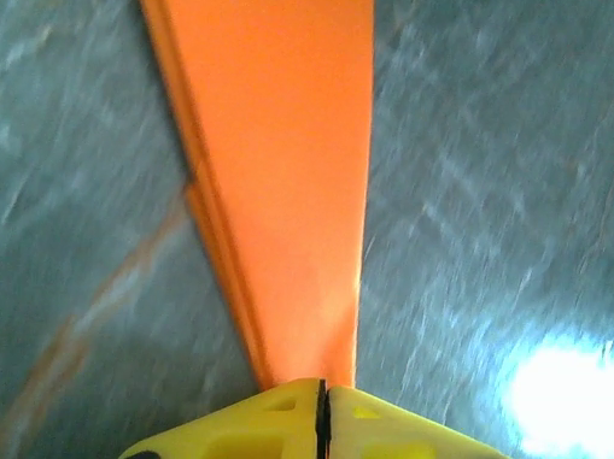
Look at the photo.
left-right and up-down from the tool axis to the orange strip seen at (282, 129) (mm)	left 9, up 51
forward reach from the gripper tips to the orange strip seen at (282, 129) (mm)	21
